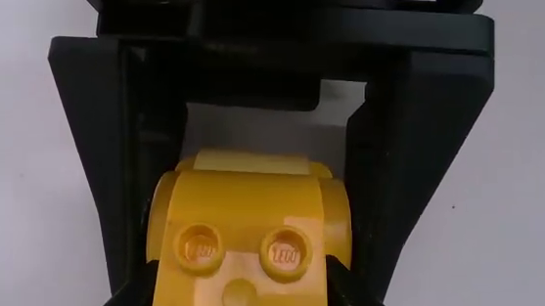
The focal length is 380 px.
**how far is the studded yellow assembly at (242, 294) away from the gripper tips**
Around 17 mm to the studded yellow assembly at (242, 294).

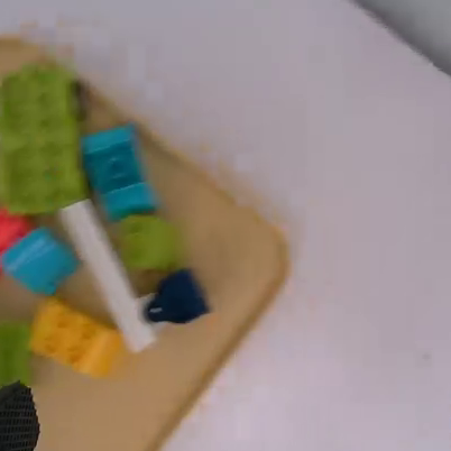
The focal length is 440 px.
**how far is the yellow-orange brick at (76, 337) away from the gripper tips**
Around 217 mm to the yellow-orange brick at (76, 337).

